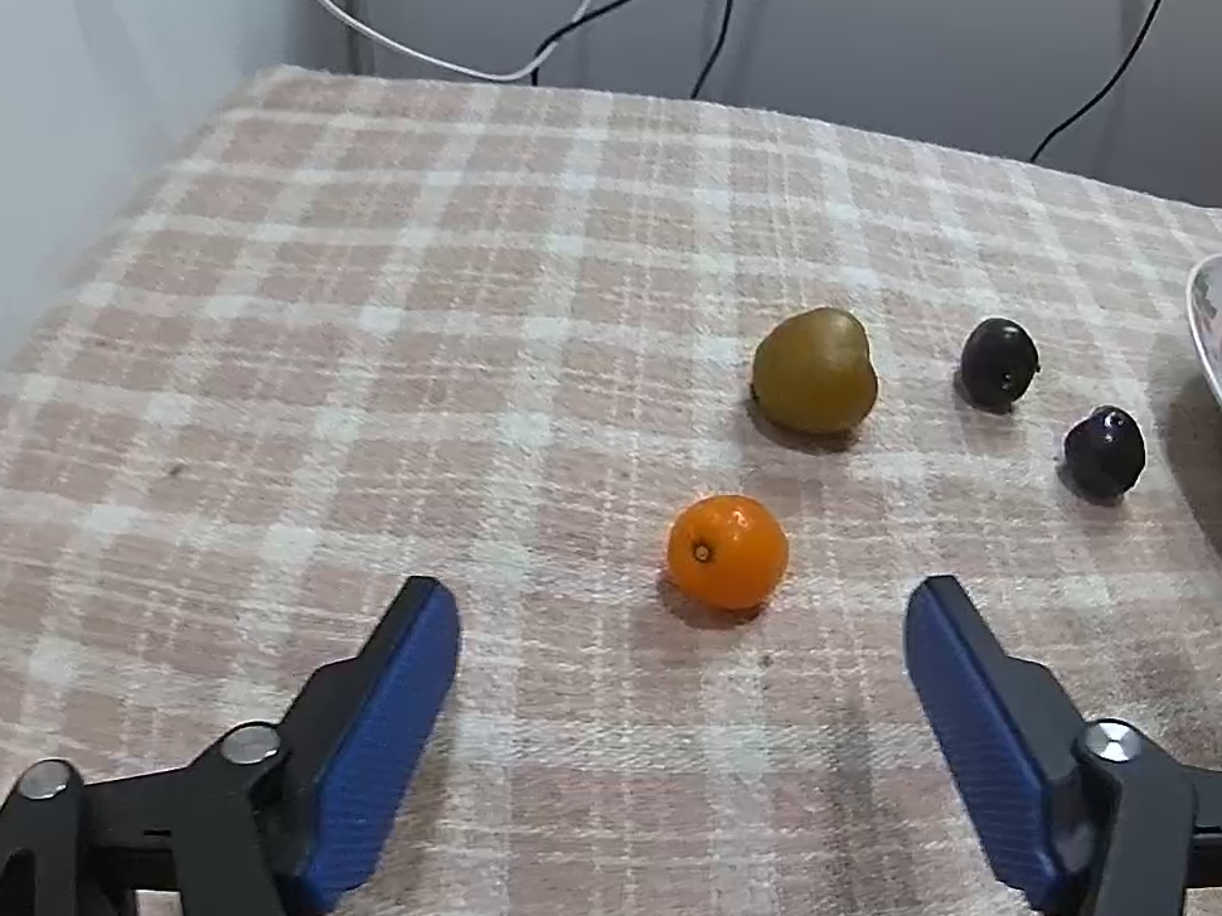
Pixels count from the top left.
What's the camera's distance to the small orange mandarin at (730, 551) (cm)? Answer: The small orange mandarin at (730, 551) sits about 15.0 centimetres away.
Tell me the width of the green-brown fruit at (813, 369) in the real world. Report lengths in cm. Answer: It measures about 3.1 centimetres.
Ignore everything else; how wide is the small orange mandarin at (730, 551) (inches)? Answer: I'd put it at 1.0 inches.
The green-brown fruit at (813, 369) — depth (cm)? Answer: The depth is 19.1 centimetres.
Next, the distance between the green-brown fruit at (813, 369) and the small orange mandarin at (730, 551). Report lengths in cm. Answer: Roughly 5.9 centimetres.
